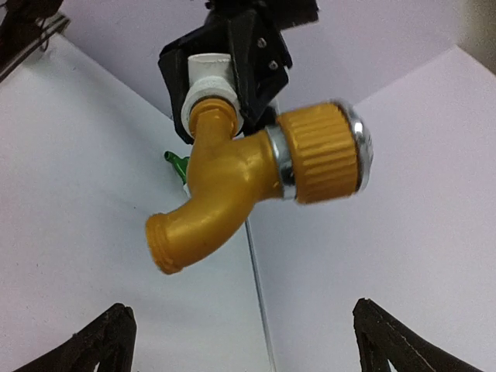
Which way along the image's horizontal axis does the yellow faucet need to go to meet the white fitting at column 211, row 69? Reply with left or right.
left

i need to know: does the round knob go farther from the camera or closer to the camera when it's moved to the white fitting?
farther

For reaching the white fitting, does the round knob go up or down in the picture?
up

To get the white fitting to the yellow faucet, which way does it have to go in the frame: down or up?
down

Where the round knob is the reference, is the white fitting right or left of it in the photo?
left

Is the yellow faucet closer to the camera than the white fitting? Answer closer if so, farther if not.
closer

